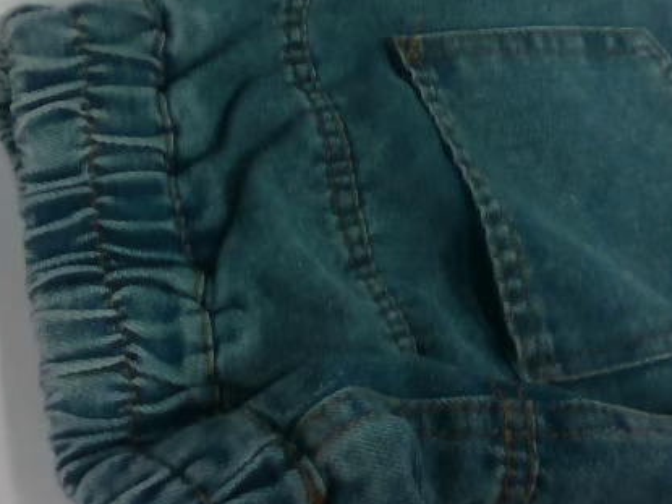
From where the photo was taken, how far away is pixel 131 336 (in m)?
0.229

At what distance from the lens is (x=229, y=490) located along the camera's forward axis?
21.7cm

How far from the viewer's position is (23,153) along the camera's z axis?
0.747 feet

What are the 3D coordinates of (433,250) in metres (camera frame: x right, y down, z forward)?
(0.028, 0.000, 0.284)

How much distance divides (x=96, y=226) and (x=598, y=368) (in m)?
0.148

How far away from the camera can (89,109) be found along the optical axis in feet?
0.764

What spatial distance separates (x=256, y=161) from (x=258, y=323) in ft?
0.145

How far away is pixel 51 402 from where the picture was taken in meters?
0.221

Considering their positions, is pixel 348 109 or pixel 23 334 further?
pixel 348 109

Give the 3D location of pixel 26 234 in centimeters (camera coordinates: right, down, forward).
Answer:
(-7.2, -0.4, 22.6)

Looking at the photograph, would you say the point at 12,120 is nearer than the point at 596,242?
Yes

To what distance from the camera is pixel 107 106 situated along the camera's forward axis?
0.235 metres

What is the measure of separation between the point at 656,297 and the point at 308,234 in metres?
0.115

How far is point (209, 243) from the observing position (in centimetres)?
24.6

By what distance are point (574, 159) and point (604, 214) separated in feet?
0.066

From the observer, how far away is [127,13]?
0.244 m

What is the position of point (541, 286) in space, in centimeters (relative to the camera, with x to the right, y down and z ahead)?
(6.0, 1.0, 29.2)

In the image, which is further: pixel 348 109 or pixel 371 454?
pixel 348 109

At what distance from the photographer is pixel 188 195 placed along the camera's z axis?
0.805 ft

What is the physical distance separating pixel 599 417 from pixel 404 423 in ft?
0.200

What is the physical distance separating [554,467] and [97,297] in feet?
0.409
